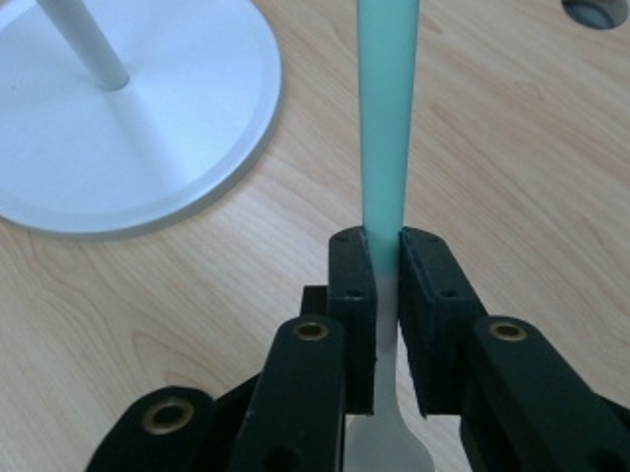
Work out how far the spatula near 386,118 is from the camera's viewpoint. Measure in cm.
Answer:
I'd say 8.2 cm.
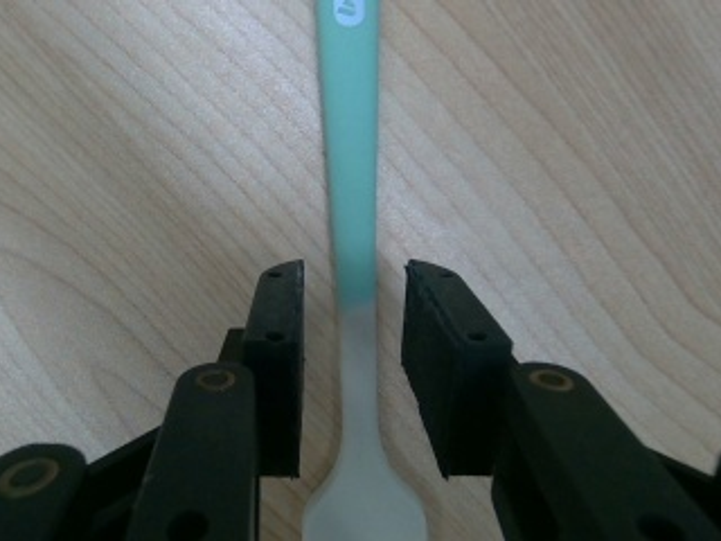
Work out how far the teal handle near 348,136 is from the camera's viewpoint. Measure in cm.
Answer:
I'd say 11.7 cm.
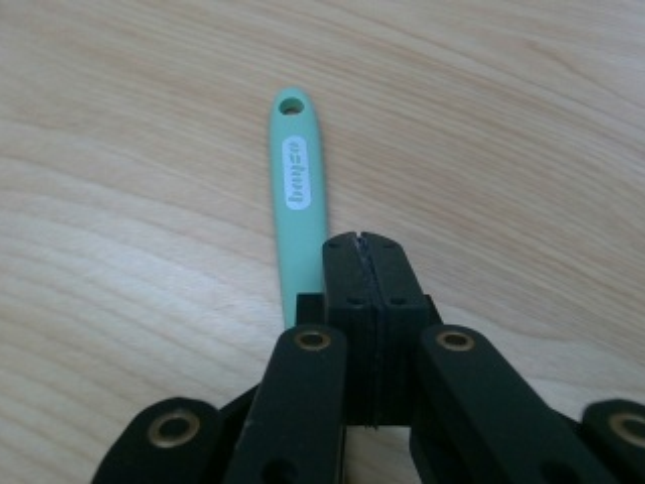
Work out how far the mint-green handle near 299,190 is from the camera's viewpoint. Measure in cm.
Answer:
I'd say 12.2 cm.
